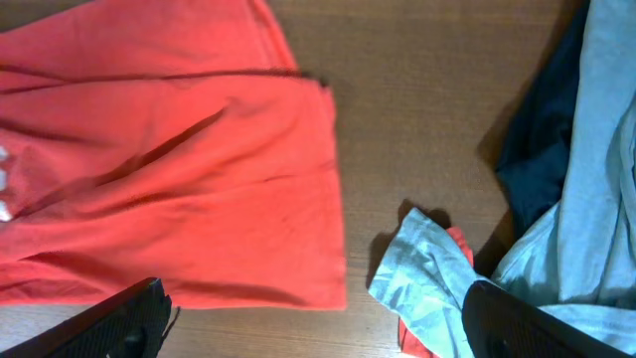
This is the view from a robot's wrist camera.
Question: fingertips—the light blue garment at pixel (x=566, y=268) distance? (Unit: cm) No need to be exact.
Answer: 31

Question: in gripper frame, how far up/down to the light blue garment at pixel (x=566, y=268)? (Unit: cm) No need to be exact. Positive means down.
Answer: 13

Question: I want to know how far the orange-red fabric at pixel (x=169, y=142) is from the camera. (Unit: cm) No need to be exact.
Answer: 35

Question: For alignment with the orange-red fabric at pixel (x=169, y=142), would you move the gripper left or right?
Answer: left

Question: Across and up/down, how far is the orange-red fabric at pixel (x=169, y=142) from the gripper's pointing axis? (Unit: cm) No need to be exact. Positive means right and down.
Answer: [-16, 4]

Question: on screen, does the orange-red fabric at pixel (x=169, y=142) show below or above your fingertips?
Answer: above

